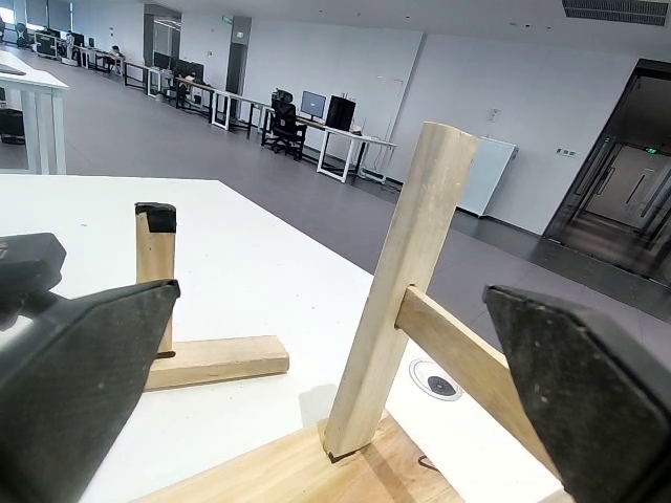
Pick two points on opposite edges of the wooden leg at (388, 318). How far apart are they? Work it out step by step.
True size ≈ 20.7 cm
Edges: (342, 455), (453, 127)
Size in pixels = sqrt((453 - 342)^2 + (455 - 127)^2) = 346 px
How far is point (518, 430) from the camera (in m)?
0.137
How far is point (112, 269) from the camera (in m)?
0.361
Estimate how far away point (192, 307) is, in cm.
33.9
